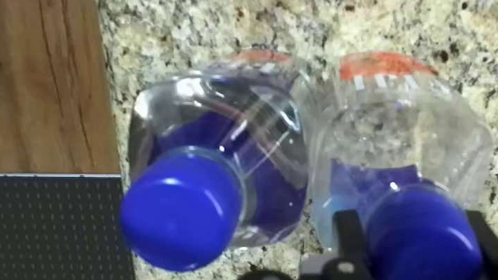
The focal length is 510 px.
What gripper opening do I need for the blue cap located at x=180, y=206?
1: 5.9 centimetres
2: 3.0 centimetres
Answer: 2
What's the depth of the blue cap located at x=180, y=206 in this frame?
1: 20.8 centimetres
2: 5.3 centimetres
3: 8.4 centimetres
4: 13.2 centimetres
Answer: 4
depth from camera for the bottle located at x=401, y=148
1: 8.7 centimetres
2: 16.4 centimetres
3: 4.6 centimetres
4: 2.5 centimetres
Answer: 2
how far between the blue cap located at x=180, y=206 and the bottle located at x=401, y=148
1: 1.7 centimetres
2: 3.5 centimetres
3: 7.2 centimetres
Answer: 3
